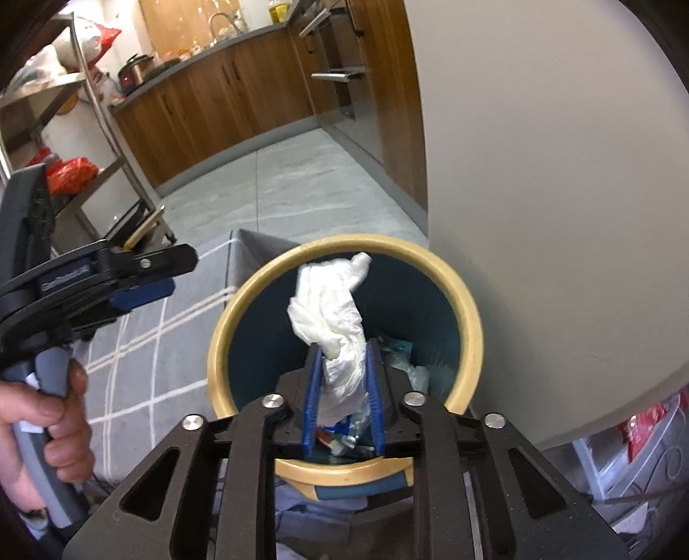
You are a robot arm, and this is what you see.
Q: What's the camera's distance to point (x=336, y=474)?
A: about 150 mm
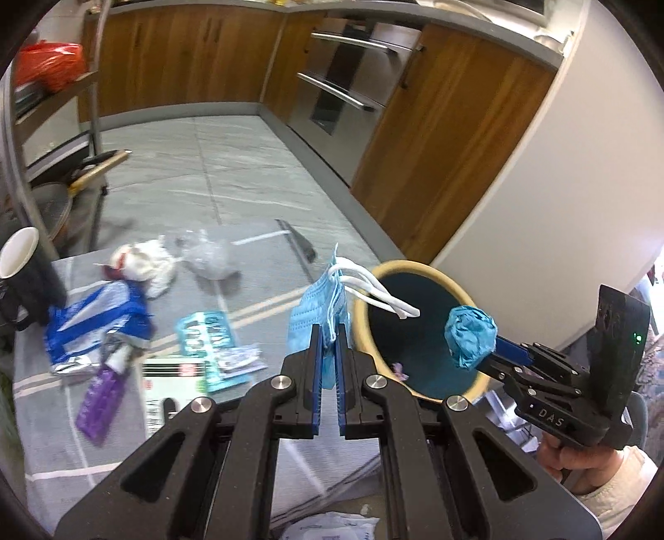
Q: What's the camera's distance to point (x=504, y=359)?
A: about 154 mm
